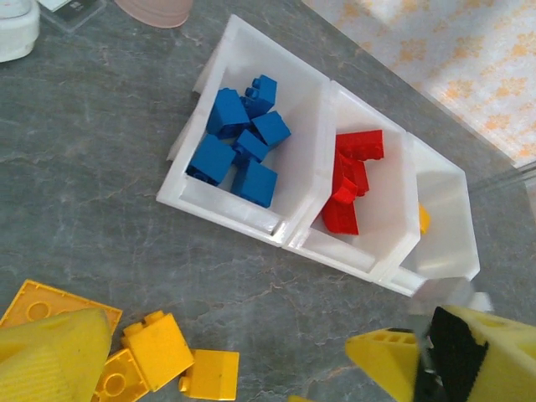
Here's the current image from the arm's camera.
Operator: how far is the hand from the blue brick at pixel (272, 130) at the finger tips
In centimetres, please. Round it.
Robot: 27 centimeters.
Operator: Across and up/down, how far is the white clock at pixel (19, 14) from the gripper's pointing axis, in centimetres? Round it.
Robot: 18 centimeters to the left / 9 centimeters up.
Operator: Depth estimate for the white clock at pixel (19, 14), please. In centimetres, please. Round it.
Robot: 24 centimeters.
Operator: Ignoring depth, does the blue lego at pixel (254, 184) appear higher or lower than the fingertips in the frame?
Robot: In the frame, the blue lego at pixel (254, 184) appears higher than the fingertips.
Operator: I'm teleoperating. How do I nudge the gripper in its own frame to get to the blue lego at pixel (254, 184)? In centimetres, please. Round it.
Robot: 1 centimeter to the left / 5 centimeters down / 21 centimeters forward.
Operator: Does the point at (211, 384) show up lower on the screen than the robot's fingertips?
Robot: Yes.
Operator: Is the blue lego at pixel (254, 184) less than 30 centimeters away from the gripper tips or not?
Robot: Yes.
